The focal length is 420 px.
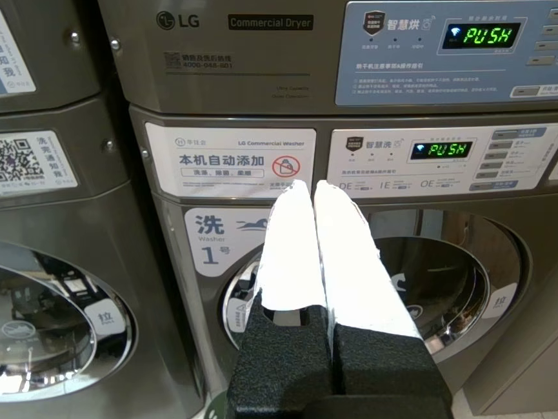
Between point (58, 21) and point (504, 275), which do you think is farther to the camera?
point (504, 275)

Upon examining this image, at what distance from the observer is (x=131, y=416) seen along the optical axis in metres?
1.058

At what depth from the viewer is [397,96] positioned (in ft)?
1.416

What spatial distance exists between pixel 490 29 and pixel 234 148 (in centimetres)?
27.9

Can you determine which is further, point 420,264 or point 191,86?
point 420,264

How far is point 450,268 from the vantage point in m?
0.728

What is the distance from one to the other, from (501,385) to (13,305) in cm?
109.0

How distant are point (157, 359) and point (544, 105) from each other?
2.654 feet

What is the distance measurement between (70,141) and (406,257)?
1.667 feet

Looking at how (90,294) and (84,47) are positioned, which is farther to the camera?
(90,294)

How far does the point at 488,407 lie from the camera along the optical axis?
112.5 cm

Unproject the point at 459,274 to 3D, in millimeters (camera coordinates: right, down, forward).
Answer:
(318, 114, 746)

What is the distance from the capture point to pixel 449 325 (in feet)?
2.763

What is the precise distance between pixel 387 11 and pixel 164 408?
1033mm

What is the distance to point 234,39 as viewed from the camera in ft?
1.274

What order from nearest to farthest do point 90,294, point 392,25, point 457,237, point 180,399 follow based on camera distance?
point 392,25, point 457,237, point 90,294, point 180,399

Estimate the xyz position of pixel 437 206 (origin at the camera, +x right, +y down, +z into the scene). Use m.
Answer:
(0.208, -0.003, 0.559)

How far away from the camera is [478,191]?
544mm

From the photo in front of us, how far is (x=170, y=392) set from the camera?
3.280ft

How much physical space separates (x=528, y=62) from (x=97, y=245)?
1.916ft

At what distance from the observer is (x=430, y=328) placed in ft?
2.805

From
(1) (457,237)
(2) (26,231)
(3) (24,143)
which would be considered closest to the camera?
(3) (24,143)

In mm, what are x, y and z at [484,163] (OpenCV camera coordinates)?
(247, -55, 510)
